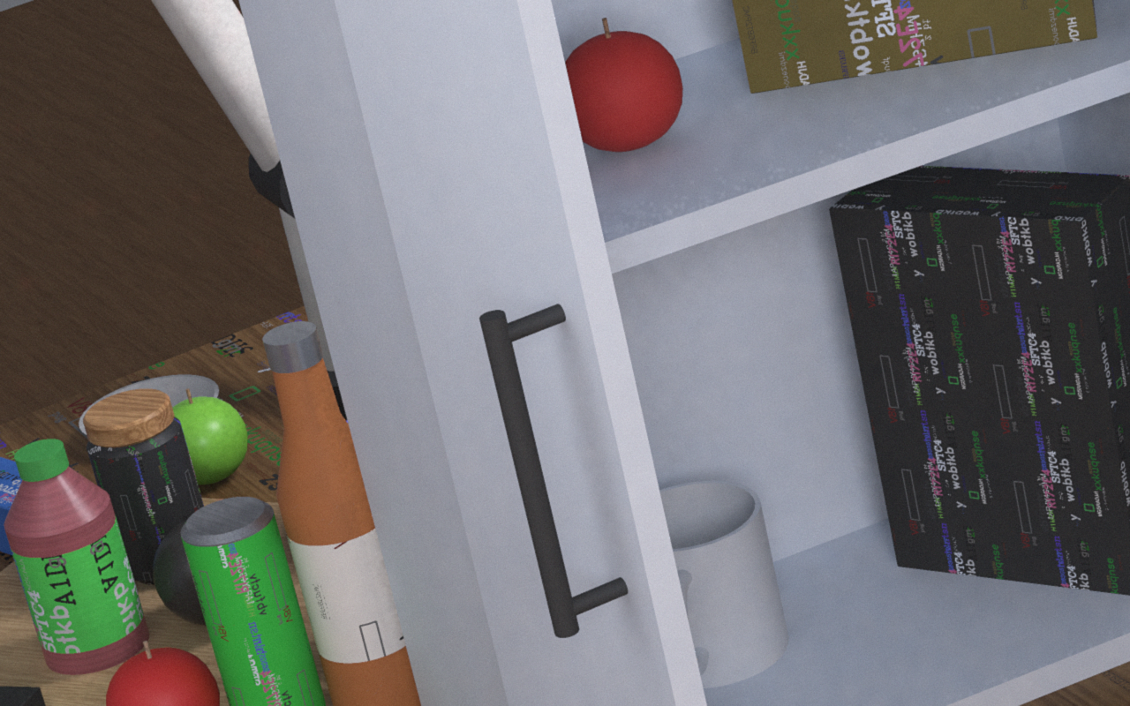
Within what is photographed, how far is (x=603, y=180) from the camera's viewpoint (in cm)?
172.9

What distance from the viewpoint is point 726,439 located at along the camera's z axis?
195.9 centimetres

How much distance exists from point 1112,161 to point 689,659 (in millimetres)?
567

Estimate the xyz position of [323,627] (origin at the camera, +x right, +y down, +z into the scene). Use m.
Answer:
(-0.135, 0.153, 1.932)

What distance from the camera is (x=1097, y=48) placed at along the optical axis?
1752 mm

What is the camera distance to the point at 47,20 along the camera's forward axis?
6.59 m

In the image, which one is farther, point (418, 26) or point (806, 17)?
point (806, 17)

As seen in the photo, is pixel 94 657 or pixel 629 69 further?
pixel 94 657

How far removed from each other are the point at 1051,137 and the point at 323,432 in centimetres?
45.1

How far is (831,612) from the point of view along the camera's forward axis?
75.84 inches

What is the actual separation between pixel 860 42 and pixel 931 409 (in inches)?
8.91

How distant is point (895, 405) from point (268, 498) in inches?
20.52

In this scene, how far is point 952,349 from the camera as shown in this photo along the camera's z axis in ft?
6.12

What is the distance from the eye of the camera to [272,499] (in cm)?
225.8

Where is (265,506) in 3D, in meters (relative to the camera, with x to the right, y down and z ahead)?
(-0.167, 0.086, 1.922)

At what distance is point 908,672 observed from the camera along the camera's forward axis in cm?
184.8

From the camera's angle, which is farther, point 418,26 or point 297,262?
point 297,262

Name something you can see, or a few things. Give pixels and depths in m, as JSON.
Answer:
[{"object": "jar", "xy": [142, 470], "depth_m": 2.133}, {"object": "bottle", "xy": [72, 565], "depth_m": 2.051}]
